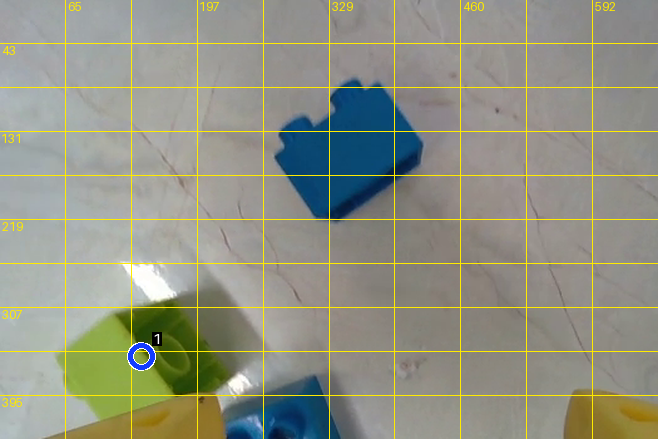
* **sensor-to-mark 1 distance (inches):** 4.7
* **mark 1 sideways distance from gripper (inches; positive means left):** 2.4
